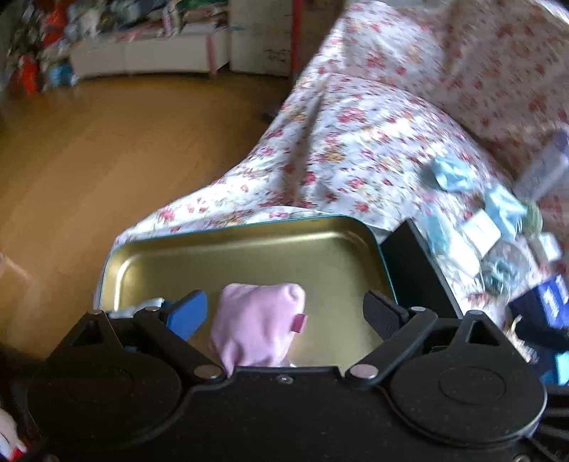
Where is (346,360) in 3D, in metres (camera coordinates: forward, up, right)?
(0.230, -0.124, 0.057)

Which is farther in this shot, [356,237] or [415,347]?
[356,237]

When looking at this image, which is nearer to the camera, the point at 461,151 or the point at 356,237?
the point at 356,237

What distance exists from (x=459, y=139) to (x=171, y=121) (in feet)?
3.76

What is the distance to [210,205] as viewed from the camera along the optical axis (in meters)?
0.41

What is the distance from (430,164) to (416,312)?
0.40 meters

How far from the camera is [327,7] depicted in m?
0.92

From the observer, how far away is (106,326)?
0.07 meters

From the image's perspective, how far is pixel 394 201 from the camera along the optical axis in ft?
1.14

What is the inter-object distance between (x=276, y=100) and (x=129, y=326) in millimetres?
1330

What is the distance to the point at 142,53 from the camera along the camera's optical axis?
1202 mm

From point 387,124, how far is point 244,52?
1239 mm

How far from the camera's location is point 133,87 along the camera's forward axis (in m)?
1.29

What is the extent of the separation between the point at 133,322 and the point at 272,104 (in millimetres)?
1194

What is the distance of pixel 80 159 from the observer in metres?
0.92

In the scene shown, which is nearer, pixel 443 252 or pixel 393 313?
pixel 393 313

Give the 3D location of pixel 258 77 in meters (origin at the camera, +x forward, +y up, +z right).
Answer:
(1.359, 0.899, -0.170)

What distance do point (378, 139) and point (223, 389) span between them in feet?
1.51

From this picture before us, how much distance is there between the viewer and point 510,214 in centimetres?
31.3

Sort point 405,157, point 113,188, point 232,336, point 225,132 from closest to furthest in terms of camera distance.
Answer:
1. point 232,336
2. point 405,157
3. point 113,188
4. point 225,132

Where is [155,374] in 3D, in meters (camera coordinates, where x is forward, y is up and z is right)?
(0.053, -0.036, -0.033)

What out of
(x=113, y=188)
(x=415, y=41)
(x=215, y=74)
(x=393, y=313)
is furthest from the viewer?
(x=215, y=74)

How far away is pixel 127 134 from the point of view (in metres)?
1.02
